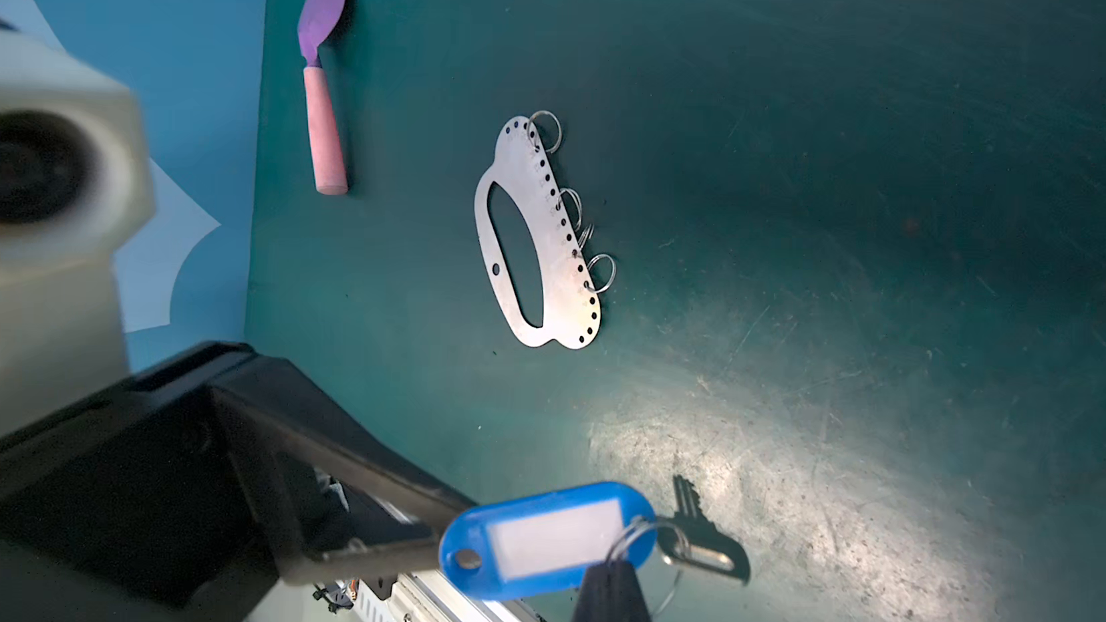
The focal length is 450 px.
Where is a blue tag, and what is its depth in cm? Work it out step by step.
Location: (521, 548)
Edges: (440, 565), (625, 526)
Span in pixels = sqrt((625 - 440)**2 + (565 - 526)**2) = 189 px
True span ~ 4.2 cm
Distance = focal length * true span / span in pixels = 450 * 4.2 / 189 = 10.0 cm
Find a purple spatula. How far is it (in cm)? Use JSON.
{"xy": [325, 0], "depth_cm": 40.9}
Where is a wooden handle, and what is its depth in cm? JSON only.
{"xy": [325, 141], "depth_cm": 40.4}
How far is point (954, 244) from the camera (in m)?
0.18
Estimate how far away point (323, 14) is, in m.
0.41
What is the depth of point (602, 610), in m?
0.08
